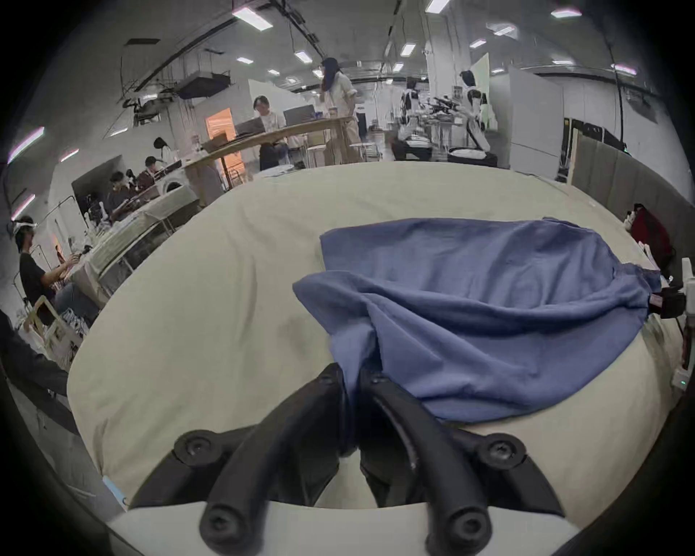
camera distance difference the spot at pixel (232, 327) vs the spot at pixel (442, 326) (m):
0.056
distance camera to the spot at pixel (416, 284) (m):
0.222
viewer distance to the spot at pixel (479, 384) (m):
0.117
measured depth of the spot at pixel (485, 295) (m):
0.196
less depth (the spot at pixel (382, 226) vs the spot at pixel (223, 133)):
spot at pixel (382, 226)
